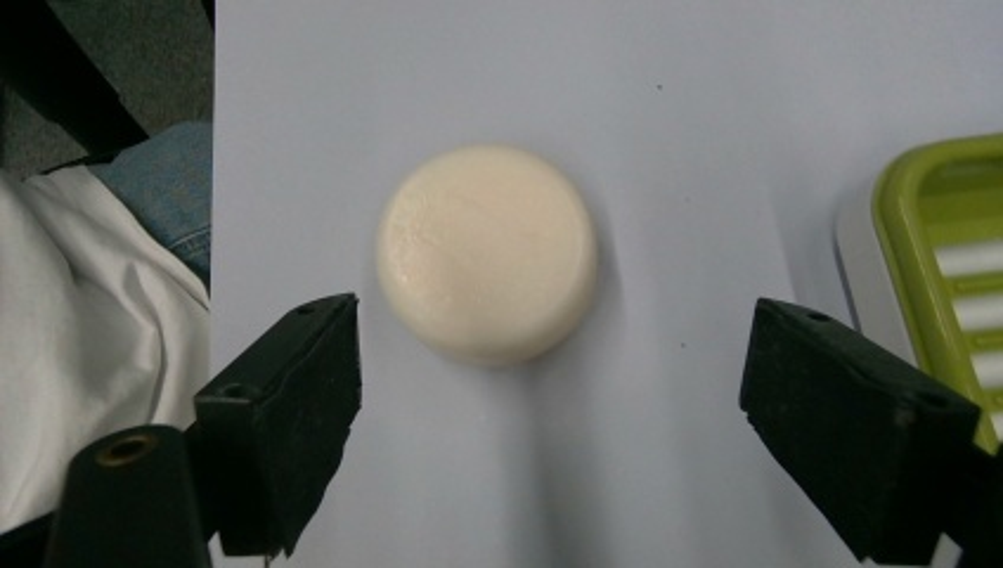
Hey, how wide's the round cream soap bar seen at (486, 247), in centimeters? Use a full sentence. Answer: The span of the round cream soap bar seen at (486, 247) from edge to edge is 6.1 cm.
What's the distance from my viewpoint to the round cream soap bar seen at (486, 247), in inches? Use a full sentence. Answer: The range from the camera to the round cream soap bar seen at (486, 247) is 5.7 in.
